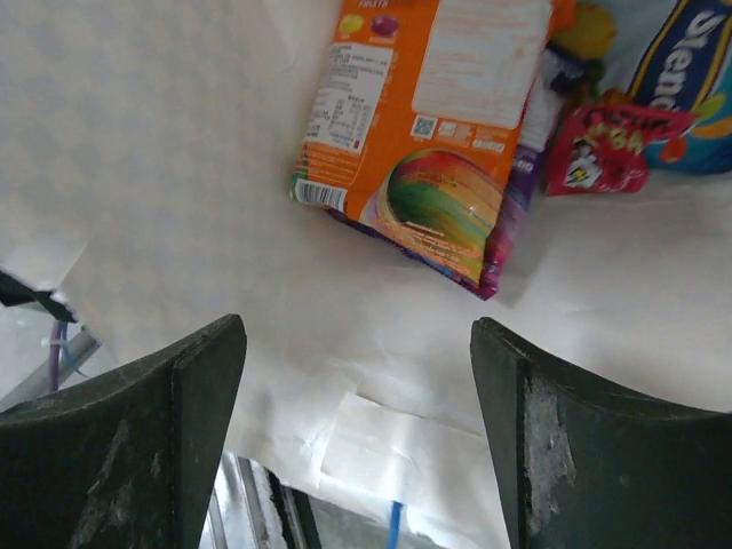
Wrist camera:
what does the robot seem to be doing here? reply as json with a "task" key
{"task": "probably picking up or sorting packets"}
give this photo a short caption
gripper above colourful snack packets
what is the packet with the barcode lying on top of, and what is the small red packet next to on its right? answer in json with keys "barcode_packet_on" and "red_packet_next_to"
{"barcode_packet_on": "a purple packet", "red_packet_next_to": "a blue packet"}
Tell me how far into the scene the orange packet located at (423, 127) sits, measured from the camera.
The orange packet located at (423, 127) sits about 23.2 cm away.
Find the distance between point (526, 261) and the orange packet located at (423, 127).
Approximately 10.4 cm.
